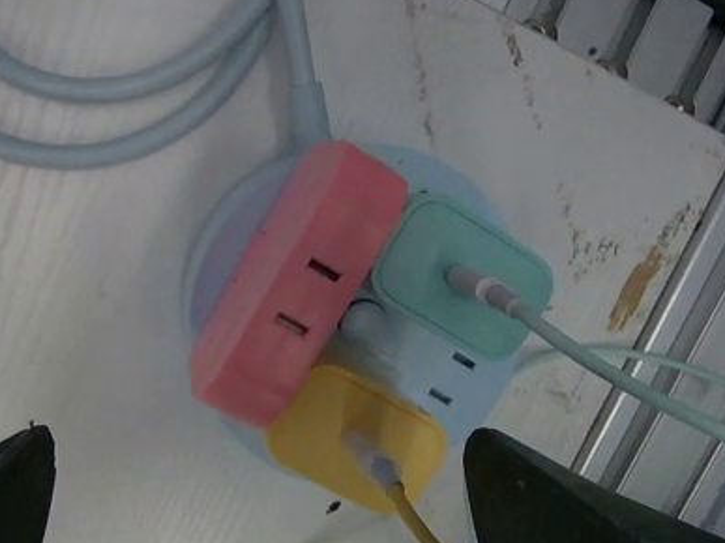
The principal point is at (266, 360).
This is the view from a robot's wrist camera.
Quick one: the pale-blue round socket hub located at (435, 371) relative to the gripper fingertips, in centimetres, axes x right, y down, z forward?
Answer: (5.3, -1.4, 7.7)
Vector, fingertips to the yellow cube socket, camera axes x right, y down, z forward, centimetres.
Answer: (1.8, -0.7, 2.8)
